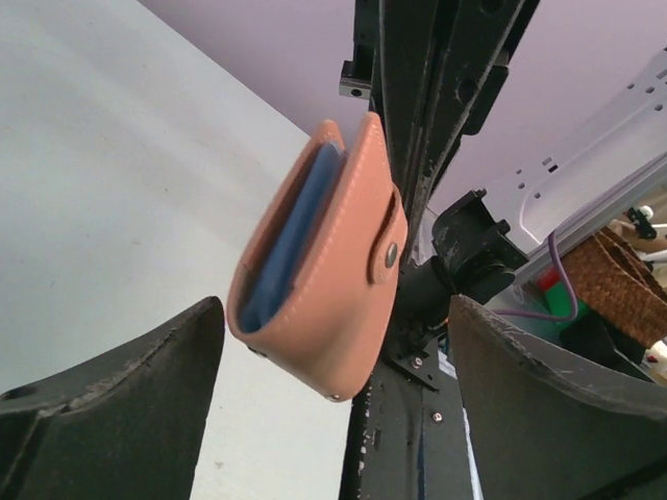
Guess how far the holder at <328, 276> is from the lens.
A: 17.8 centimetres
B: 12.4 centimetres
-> B
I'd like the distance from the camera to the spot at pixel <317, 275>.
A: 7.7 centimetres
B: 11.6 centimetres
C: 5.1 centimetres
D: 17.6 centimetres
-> B
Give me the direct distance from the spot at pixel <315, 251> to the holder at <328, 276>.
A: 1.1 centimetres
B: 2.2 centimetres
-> A
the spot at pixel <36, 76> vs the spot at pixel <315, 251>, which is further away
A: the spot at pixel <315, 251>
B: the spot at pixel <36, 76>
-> B
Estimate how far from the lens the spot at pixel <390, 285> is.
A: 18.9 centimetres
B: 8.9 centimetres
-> A
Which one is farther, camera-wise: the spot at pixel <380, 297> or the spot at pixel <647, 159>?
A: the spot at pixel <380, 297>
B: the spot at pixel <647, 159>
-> B
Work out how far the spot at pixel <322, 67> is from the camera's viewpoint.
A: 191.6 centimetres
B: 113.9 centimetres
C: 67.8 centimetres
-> C
